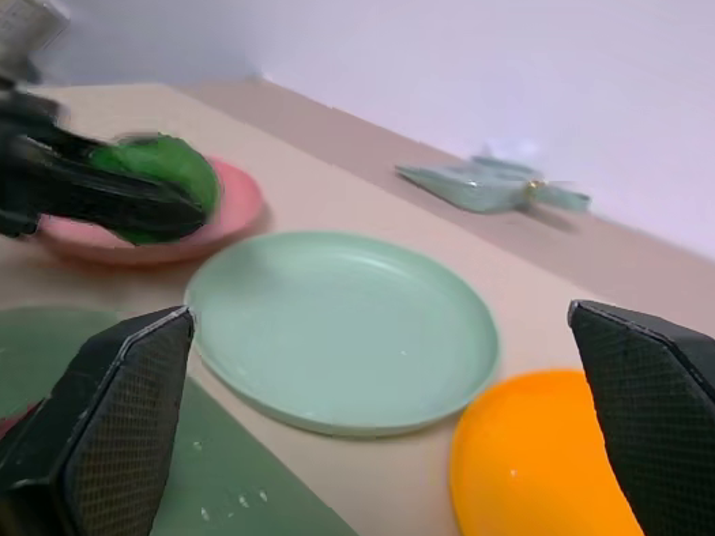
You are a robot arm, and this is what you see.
Report the depth value at point x=17, y=17. -> 21.8 cm.
How far does the camera sit from point x=390, y=117? -> 73.9 cm.
What distance separates point x=290, y=225 from point x=253, y=91? -> 45.6 cm.
What's the depth of point x=290, y=225 in this frame? -> 45.9 cm.
From where the camera stands, is point x=253, y=91 or point x=226, y=229 closer? -> Point x=226, y=229.
How far from the camera would you say point x=169, y=222 is? -> 27.5 cm.
Quick one: depth of point x=382, y=225? -> 48.9 cm.
